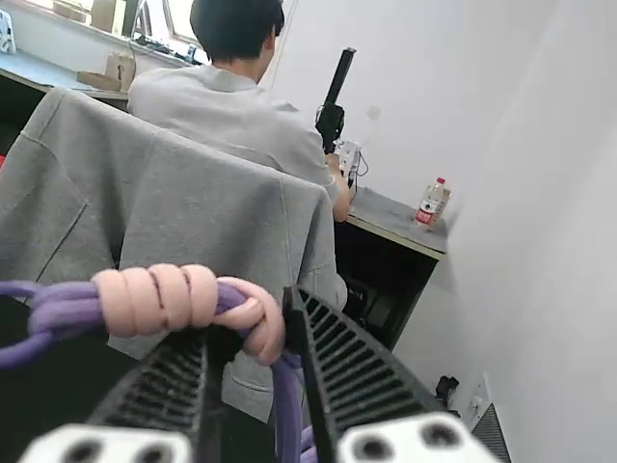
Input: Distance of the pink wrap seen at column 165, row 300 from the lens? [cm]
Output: I'd say 10.4 centimetres.
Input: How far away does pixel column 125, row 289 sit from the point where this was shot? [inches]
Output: Pixel column 125, row 289 sits about 4.0 inches away.
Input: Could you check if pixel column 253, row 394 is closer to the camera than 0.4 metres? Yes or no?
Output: no
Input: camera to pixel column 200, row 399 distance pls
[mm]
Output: That's 92 millimetres.
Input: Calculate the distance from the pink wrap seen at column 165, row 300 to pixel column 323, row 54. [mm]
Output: Roughly 1980 millimetres in a straight line.
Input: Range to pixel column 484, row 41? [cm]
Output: 177.6 centimetres from the camera.
